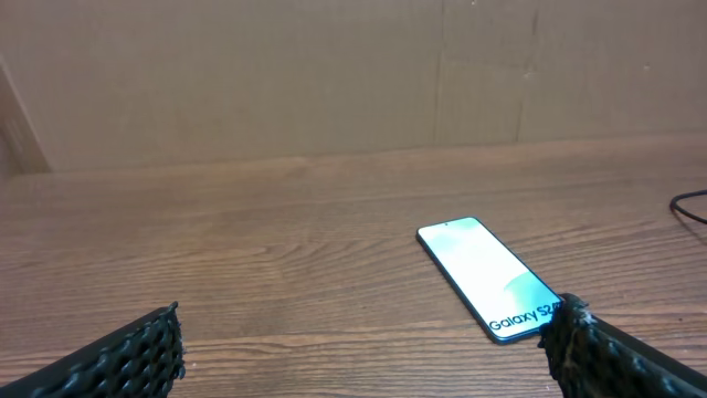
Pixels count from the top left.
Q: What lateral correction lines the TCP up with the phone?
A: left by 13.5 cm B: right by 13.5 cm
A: B
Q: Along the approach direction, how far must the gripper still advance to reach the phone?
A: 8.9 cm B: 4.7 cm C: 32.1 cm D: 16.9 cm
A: D
